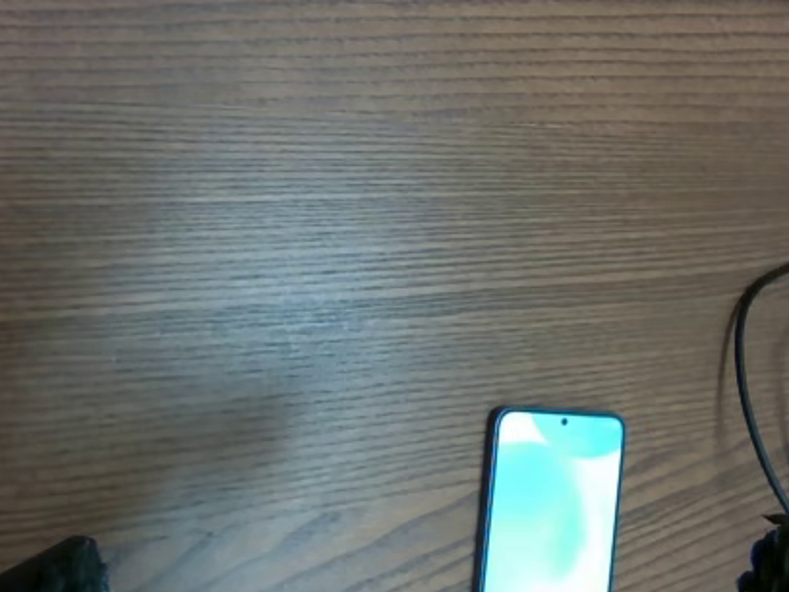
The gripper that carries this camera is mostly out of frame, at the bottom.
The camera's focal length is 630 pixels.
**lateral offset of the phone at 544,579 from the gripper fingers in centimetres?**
6.6cm to the right

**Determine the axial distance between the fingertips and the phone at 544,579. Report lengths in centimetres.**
around 15.4cm

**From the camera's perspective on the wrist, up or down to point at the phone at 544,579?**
down

